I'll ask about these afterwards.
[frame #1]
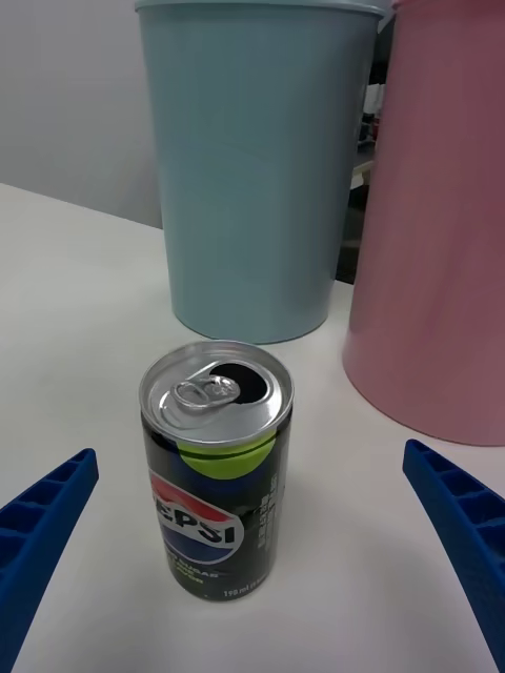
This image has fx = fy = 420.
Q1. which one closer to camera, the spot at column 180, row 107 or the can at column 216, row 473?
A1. the can at column 216, row 473

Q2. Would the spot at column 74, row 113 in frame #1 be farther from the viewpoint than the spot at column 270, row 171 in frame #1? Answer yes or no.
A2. yes

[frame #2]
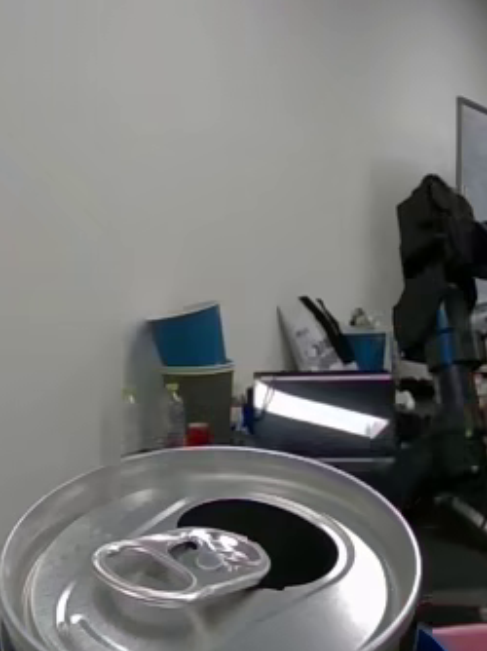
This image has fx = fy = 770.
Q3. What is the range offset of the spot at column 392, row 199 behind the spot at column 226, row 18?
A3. 1004 mm

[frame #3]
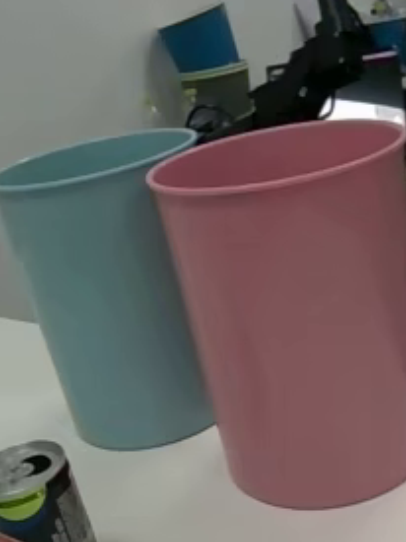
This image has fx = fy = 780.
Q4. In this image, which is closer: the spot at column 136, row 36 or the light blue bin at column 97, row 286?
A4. the light blue bin at column 97, row 286

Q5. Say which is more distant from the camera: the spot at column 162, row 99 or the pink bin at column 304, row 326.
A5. the spot at column 162, row 99

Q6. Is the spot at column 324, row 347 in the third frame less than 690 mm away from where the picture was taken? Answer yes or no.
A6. yes

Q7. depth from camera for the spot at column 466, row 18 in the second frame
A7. 4115 mm

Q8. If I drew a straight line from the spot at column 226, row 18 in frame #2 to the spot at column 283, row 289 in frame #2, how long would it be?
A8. 857 mm

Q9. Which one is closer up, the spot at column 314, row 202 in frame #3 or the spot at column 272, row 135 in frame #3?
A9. the spot at column 314, row 202 in frame #3

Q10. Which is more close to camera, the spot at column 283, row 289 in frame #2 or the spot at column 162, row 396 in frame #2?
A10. the spot at column 162, row 396 in frame #2

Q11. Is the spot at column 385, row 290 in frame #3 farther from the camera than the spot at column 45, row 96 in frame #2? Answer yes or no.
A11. no

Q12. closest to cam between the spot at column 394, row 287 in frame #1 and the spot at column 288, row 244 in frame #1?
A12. the spot at column 394, row 287 in frame #1

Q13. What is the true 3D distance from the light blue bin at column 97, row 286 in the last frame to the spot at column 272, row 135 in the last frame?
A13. 166 mm

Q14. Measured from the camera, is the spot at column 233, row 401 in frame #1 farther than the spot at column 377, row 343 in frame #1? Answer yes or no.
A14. no

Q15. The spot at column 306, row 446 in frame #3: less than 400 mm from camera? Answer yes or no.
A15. no

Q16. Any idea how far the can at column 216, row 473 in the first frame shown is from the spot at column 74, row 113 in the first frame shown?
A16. 1515 mm

